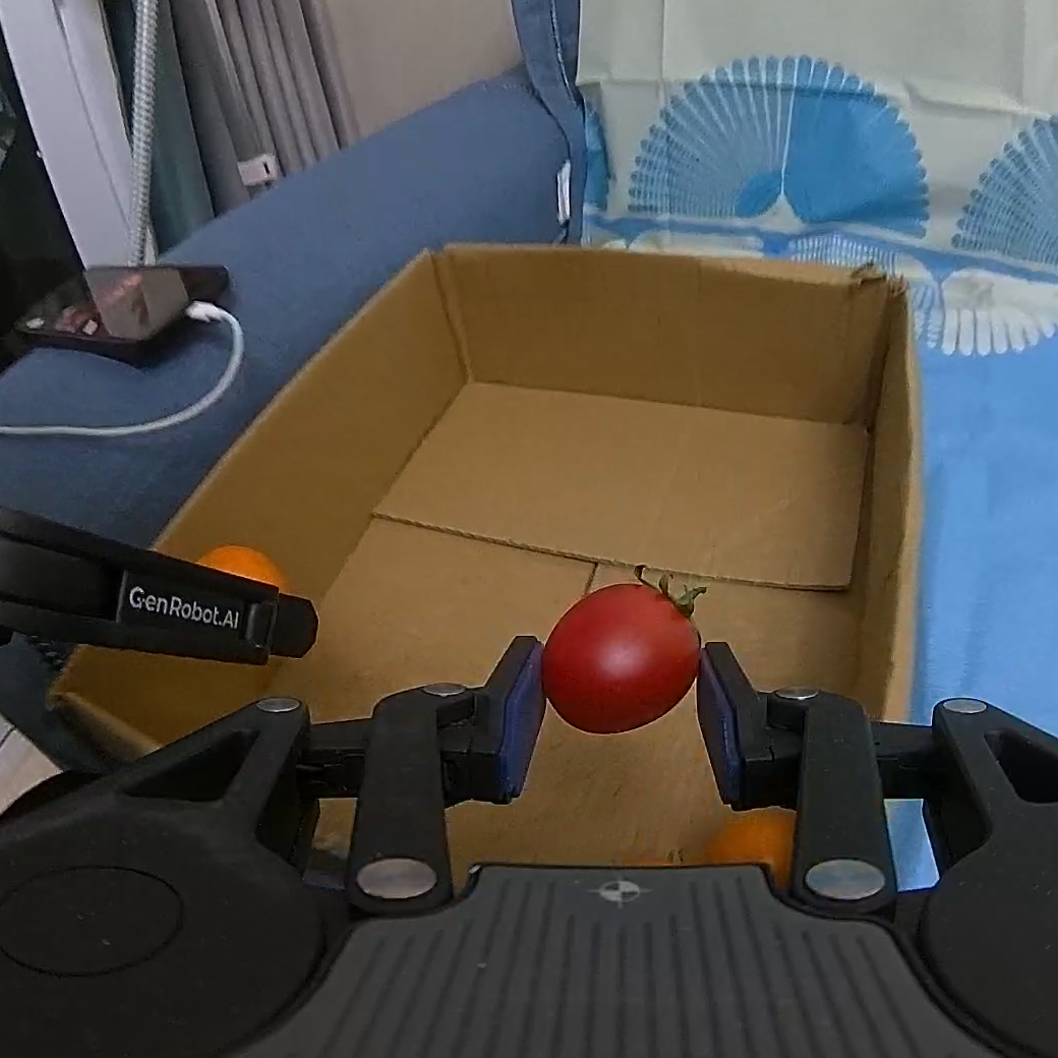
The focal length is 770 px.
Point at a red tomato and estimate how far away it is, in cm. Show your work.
Pixel: (621, 658)
Edge pixels: (620, 584), (620, 731)
Size in the image = 731 - 584 = 147 px
Actual size ≈ 2.8 cm
Depth = focal length * actual size / size in the image = 770 * 2.8 / 147 = 14.7 cm
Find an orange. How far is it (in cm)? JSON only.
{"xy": [762, 837], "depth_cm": 23.3}
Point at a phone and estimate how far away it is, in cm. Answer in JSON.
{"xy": [107, 309], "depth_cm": 36.2}
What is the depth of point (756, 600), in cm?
35.8
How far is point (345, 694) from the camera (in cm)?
33.5
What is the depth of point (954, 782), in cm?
7.7
